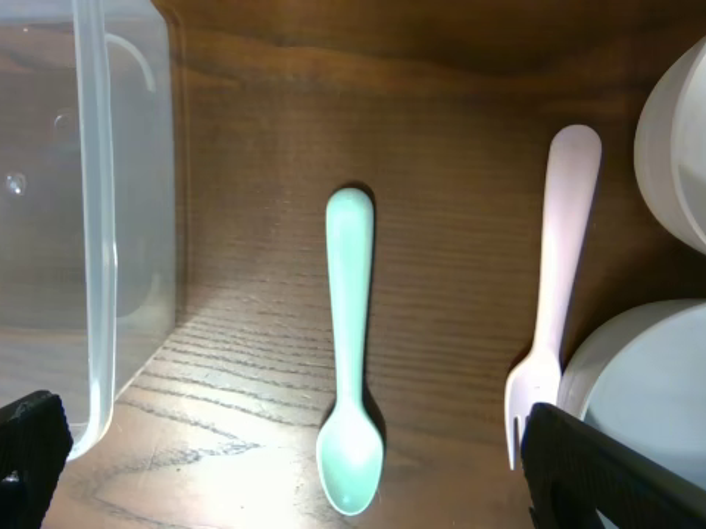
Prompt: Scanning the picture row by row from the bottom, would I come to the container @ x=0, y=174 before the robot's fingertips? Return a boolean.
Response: False.

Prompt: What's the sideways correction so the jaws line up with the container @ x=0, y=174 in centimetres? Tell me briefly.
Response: For the container @ x=0, y=174: 15.2 centimetres to the left.

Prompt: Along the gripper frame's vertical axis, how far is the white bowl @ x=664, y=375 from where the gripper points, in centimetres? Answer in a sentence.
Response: The TCP, moving up or down in the gripper frame to center on the white bowl @ x=664, y=375, needs to go 7.0 centimetres down.

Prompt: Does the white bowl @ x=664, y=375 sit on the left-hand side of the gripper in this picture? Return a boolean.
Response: false

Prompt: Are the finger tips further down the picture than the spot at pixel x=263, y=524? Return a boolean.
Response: False.

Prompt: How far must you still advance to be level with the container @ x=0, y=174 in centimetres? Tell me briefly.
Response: The container @ x=0, y=174: 17.2 centimetres.

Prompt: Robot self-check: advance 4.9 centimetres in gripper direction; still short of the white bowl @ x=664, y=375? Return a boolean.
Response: true

